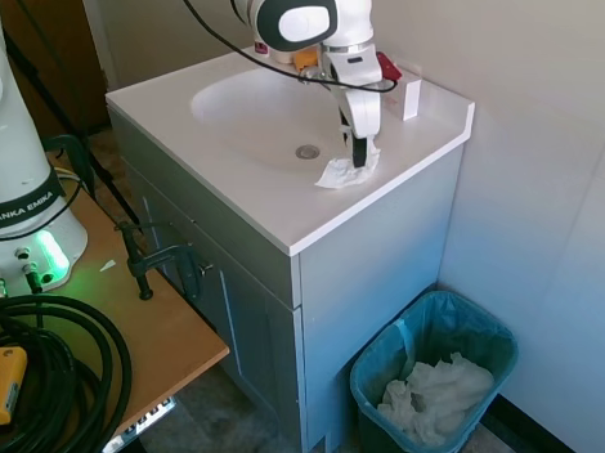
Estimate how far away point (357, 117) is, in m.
0.726
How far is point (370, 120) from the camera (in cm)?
73.3
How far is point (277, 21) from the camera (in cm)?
65.3
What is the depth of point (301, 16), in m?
0.660
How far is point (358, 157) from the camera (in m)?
0.835
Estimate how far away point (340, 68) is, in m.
0.713
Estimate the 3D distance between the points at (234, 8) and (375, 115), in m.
0.265
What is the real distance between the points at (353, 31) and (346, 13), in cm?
3.0
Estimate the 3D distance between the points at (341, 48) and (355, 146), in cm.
16.6
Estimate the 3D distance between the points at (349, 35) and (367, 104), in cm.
10.2
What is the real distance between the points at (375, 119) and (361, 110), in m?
0.027
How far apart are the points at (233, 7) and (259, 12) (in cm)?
12.8
